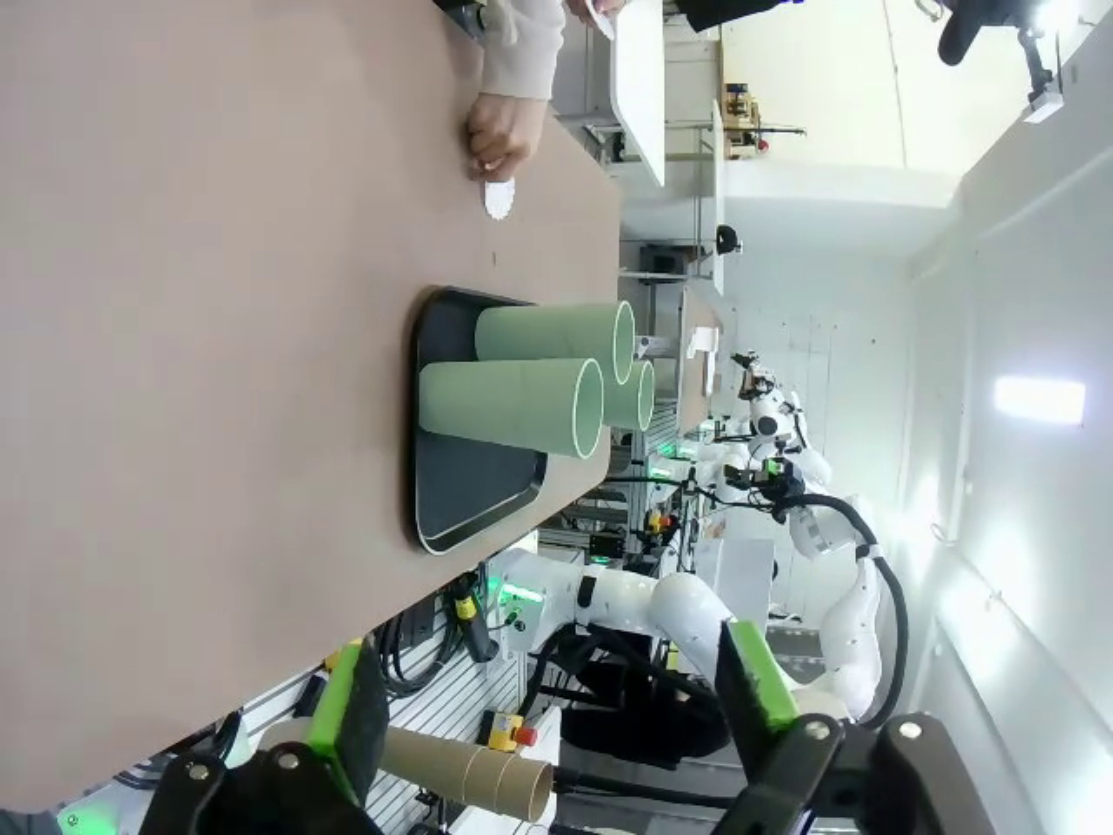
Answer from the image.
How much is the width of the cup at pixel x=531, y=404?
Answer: 73 millimetres
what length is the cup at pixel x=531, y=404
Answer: 166 millimetres
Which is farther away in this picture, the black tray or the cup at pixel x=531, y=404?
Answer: the black tray
